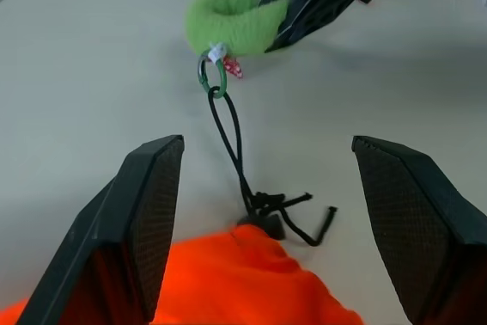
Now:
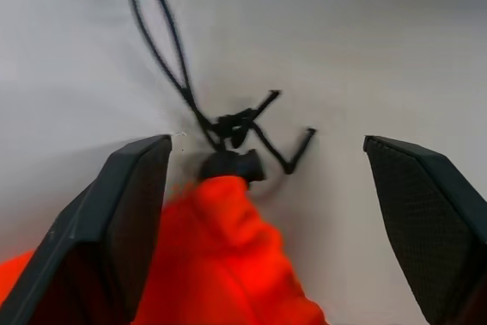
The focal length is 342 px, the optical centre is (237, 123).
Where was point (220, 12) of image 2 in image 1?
[271, 110]
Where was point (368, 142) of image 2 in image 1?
on the gripper
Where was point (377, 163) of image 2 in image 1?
on the gripper
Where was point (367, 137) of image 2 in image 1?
on the gripper
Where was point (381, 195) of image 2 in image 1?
on the gripper
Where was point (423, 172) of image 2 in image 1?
on the gripper
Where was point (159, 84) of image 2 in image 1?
[224, 159]
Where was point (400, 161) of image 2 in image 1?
on the gripper
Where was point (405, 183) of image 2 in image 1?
on the gripper
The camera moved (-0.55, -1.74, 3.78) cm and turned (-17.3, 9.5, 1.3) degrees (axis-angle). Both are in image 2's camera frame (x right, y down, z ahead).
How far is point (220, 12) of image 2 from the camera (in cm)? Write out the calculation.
In image 1: (271, 110)
Lens distortion: small
With the camera's turn undone = (271, 110) rotated by (17.3, -9.5, -1.3) degrees = (212, 2)
Disparity in y = 2 − 12 = -10 px
Pixels from centre = 2 − 123 = -121 px
Depth = (focal length × move down − pixels from centre × move ahead) / disparity = (342 × (-1.74) − (-121) × 3.78) / (-10) = (-595.08 − (-457.38)) / (-10) = -137.7 / (-10) = 13.8 cm
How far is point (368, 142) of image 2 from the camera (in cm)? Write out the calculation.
In image 1: it moves with the camera, so can't triangulate
Depth by eye ≈ 10.4 cm
